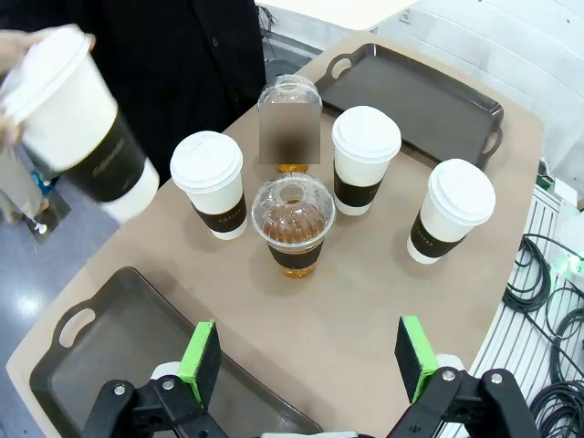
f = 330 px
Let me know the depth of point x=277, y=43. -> 211.7cm
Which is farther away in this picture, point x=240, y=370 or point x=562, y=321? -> Point x=562, y=321
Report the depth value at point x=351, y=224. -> 52.4cm
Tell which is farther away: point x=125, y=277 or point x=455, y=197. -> Point x=125, y=277
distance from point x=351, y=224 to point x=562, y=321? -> 55.8cm
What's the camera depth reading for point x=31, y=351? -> 41.5cm
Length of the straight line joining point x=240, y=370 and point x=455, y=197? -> 34.2cm
